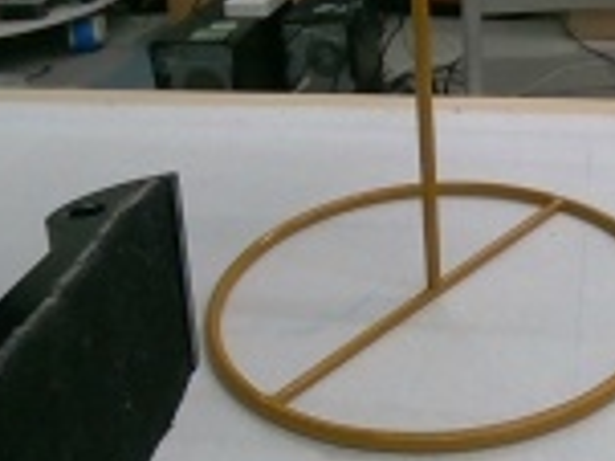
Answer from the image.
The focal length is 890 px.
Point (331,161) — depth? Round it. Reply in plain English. 0.42 m.
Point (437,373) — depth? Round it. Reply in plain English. 0.27 m.
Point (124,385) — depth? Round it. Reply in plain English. 0.09 m.
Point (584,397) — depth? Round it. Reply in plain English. 0.25 m.
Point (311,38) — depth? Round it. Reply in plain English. 1.83 m.
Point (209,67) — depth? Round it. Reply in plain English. 1.69 m.
